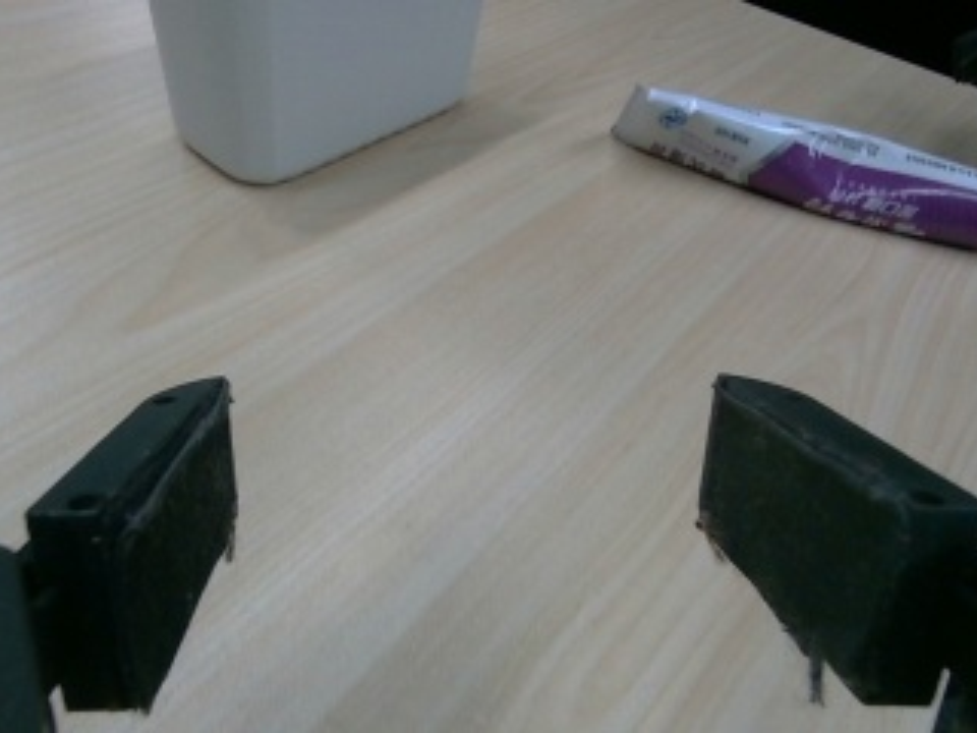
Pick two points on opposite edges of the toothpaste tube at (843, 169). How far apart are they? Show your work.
Physical size ~ 3.7 cm
Opposite edges: (830, 216), (854, 134)
Size in pixels = sqrt((854 - 830)**2 + (216 - 134)**2) = 85 px
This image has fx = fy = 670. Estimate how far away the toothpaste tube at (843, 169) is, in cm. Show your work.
Depth = focal length * physical size / size in pixels = 670 * 3.7 / 85 = 29.2 cm
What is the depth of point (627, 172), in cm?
31.9
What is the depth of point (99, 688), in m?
0.067
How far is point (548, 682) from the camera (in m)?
0.160
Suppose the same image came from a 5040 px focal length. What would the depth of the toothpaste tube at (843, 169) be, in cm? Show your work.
Depth = focal length * physical size / size in pixels = 5040 * 3.7 / 85 = 219.4 cm
